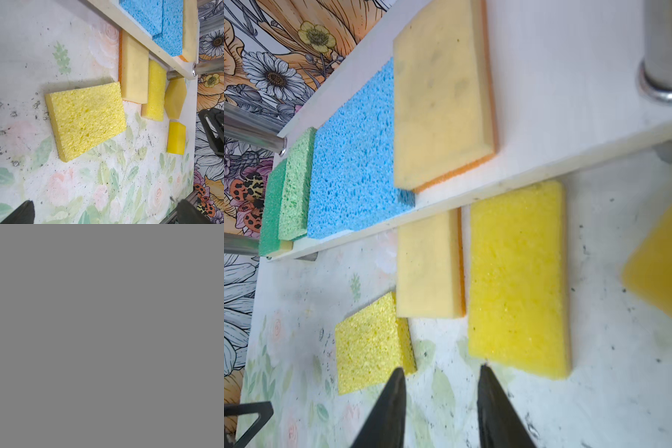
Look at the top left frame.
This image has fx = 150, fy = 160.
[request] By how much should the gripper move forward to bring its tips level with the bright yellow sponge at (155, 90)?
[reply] 25.3 cm.
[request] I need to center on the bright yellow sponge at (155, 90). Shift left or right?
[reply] Right.
